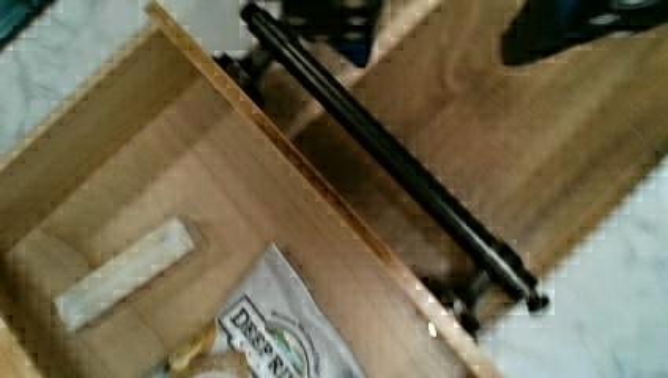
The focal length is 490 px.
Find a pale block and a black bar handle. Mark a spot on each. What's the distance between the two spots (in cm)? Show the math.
Pale block: pixel (122, 273), depth ~ 38.0 cm
Black bar handle: pixel (394, 158), depth ~ 34.3 cm
Difference in the image plane ~ 22.6 cm
Depth difference = 38.0 - 34.3 = 3.7 cm
Straight-line distance = sqrt(difference in the image plane**2 + depth difference**2) = sqrt(22.6**2 + 3.7**2) = 22.9 cm
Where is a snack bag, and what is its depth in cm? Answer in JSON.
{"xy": [276, 337], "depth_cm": 35.8}
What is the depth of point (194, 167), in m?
0.42
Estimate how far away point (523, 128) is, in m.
0.41
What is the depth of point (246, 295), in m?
0.37
